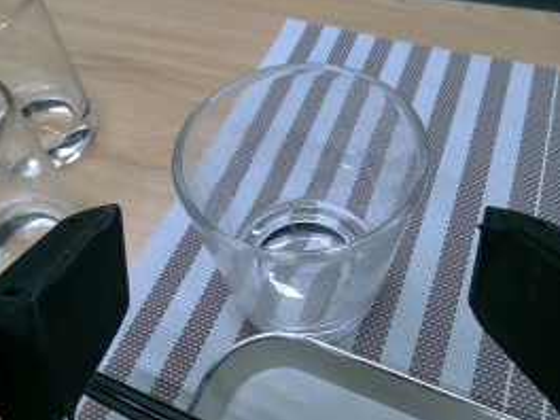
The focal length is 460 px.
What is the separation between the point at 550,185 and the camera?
0.220 metres

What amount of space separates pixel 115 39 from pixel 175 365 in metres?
0.234

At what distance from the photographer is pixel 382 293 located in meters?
0.196

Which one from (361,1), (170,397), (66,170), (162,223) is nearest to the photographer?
(170,397)

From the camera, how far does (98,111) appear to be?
275 mm

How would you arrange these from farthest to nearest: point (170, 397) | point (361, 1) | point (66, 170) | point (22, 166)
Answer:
point (361, 1) > point (66, 170) > point (170, 397) > point (22, 166)

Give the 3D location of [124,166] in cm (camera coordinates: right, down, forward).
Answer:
(-8.5, -2.4, 24.8)

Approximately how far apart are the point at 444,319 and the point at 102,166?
187mm

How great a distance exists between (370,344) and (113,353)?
106mm

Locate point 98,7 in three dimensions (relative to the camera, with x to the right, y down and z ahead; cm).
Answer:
(-13.5, -15.1, 33.8)

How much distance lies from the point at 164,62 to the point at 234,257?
0.692ft

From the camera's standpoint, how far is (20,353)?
63mm

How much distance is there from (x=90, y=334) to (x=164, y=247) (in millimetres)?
141

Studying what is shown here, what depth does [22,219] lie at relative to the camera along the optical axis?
6.39 inches

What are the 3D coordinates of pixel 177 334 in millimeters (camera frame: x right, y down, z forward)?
(-44, 53, 193)

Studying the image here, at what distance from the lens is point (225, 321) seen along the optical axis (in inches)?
7.65

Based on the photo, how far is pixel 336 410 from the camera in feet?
0.557

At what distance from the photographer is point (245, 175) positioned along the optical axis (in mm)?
179

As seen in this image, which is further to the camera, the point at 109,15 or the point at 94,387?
the point at 109,15

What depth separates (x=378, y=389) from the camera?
6.54 inches

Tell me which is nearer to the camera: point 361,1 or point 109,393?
point 109,393

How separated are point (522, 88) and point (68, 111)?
24.6 cm

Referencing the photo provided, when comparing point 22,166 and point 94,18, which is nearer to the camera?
point 22,166
